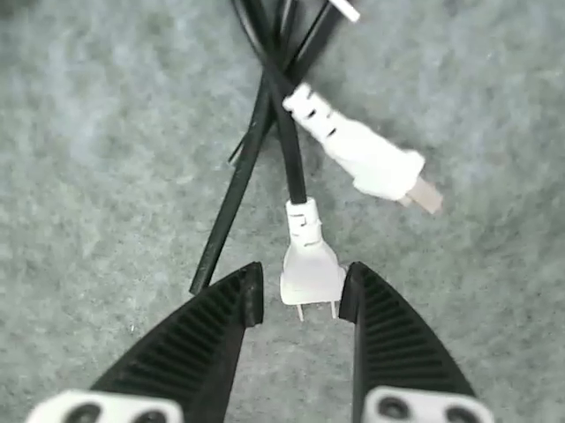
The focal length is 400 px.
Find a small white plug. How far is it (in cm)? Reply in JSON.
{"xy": [312, 277], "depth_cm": 13.7}
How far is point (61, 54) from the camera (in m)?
0.117
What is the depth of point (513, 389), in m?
0.182
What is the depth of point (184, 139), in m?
0.129
